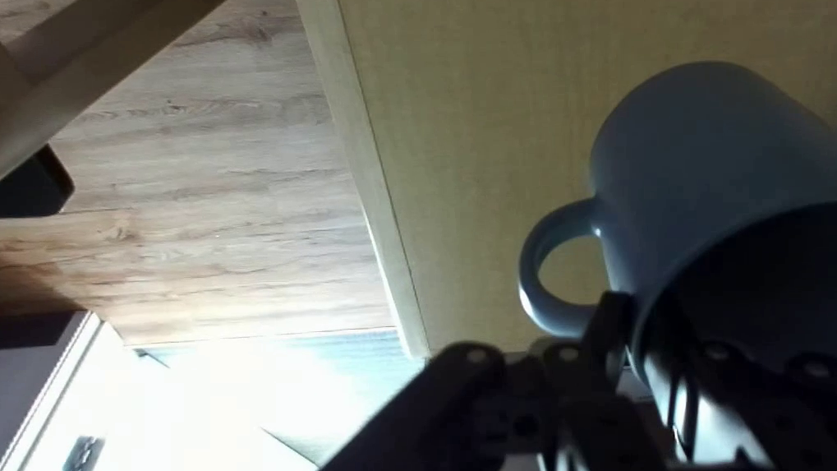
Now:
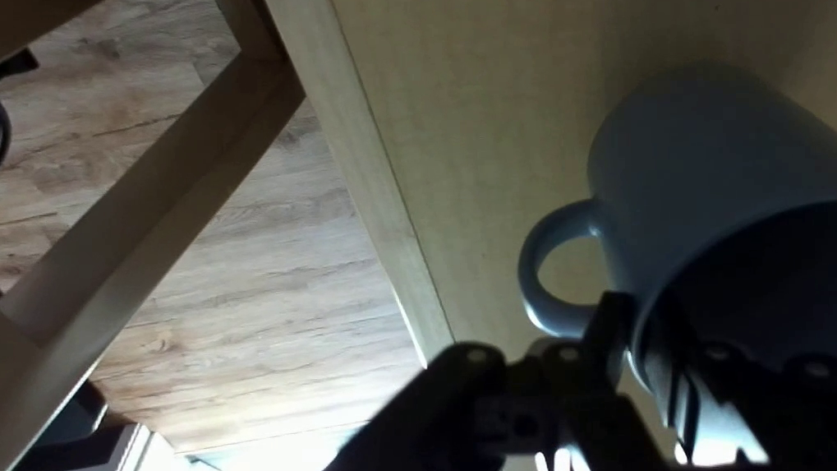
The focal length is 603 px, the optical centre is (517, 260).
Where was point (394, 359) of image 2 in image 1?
[349, 273]
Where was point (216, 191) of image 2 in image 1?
[184, 11]
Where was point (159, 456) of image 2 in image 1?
[107, 347]
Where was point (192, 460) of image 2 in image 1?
[140, 354]
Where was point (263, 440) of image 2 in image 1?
[213, 341]
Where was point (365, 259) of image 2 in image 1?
[328, 168]
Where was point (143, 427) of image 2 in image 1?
[93, 315]
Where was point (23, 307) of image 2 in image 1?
[15, 57]
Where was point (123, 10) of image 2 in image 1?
out of view
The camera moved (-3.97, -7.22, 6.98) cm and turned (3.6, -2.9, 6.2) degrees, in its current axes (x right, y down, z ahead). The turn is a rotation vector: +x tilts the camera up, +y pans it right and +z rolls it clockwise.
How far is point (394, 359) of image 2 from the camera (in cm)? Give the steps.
Same point in image 1: (349, 273)
Lens distortion: small
With the camera's turn undone = (349, 273) rotated by (-3.6, 2.9, -6.2) degrees = (385, 327)
Shift in y = 327 - 359 = -32 px
Pixels from centre = 327 - 260 = 67 px
Depth = (focal length * move down - pixels from centre * move ahead) / shift = (603 * (-7.22) - 67 * 6.98) / (-32) = (-4353.66 - 467.66) / (-32) = -4821.32 / (-32) = 150.7 cm
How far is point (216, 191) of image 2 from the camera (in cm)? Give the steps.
Same point in image 1: (184, 11)
Lens distortion: small
With the camera's turn undone = (184, 11) rotated by (-3.6, 2.9, -6.2) degrees = (208, 94)
Shift in y = 94 - 191 = -97 px
Pixels from centre = 94 - 260 = -166 px
Depth = (focal length * move down - pixels from centre * move ahead) / shift = (603 * (-7.22) - (-166) * 6.98) / (-97) = (-4353.66 - (-1158.68)) / (-97) = -3194.98 / (-97) = 32.9 cm
